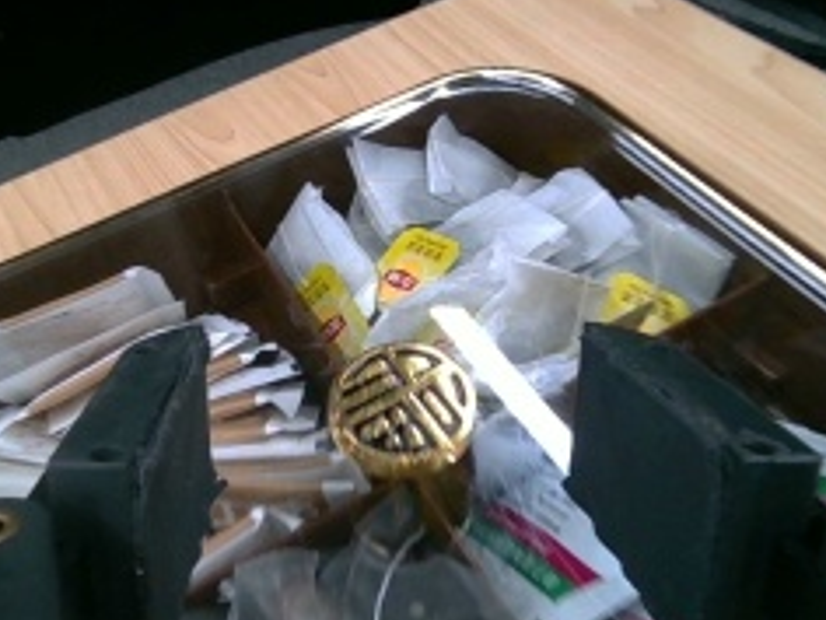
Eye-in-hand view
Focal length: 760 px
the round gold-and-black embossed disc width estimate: 3.1 cm
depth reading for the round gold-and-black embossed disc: 16.8 cm
